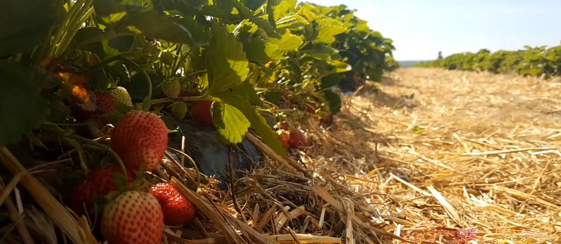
Of the red ripe strawberry located at x=94, y=187 and the green strawberry leaf located at x=253, y=119, which one is farther from the camera? Tell me briefly. The green strawberry leaf is further.
The strawberry stem located at x=83, y=140 and the green strawberry leaf located at x=253, y=119: distance? Round it. Tell me briefly. Best guess: 11 cm.
Guess how far the strawberry stem located at x=83, y=140 is from the lens. Round it. Tell me briefly. Close to 37 cm.
